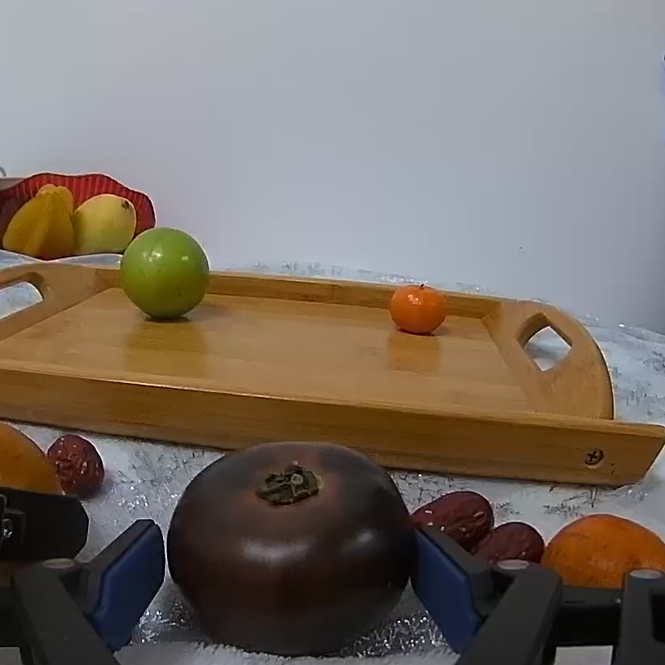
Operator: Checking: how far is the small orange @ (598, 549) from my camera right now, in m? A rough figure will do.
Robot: ~0.15 meters.
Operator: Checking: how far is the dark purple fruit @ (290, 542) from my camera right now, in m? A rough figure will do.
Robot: ~0.12 meters.
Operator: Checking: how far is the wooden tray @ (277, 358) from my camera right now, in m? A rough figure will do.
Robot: ~0.33 meters.
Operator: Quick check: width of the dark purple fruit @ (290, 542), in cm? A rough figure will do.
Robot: ~6 centimeters.
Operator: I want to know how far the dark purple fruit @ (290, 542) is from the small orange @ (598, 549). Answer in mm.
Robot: ~89 millimeters.
